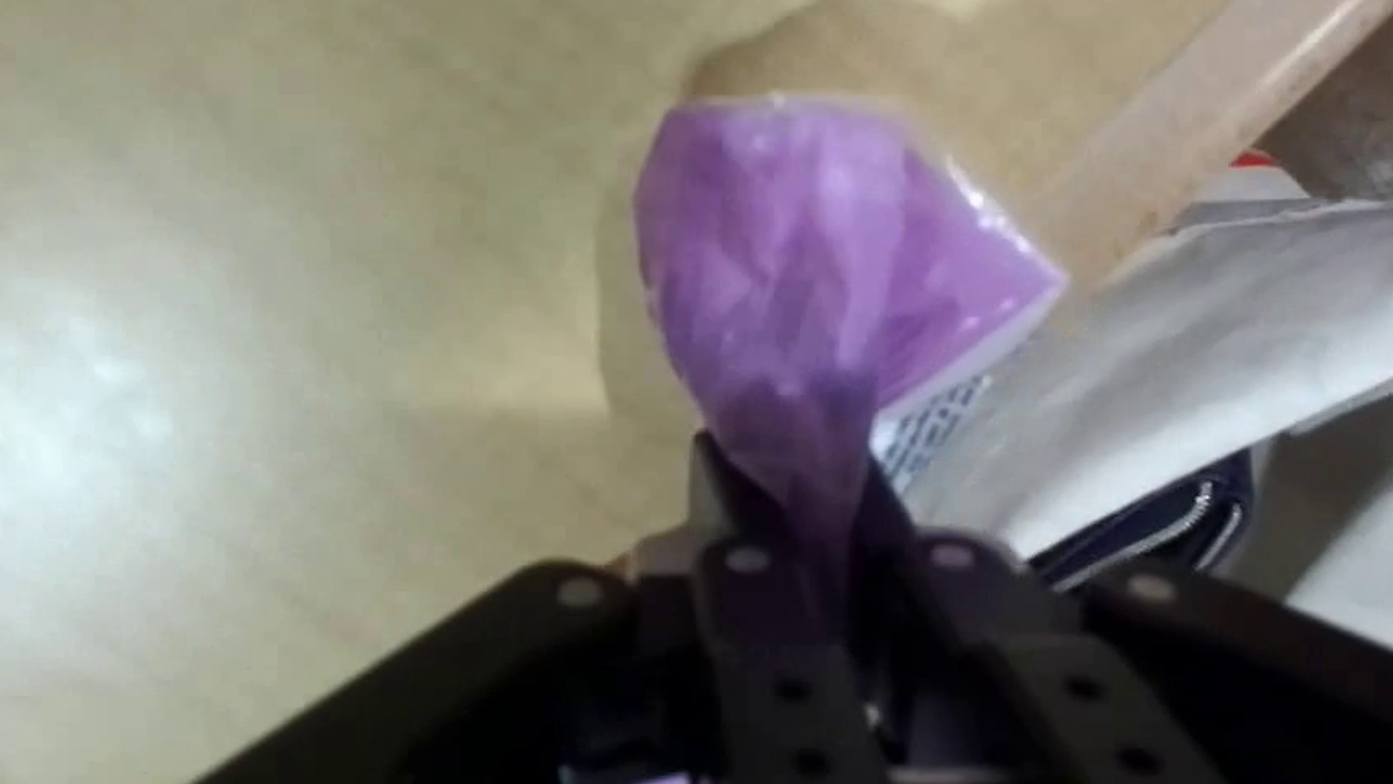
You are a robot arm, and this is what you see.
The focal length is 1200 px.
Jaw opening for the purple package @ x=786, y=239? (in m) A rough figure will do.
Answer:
0.05
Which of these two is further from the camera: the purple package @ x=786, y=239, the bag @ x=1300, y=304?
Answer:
bag
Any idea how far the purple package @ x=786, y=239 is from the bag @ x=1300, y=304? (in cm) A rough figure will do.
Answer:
20
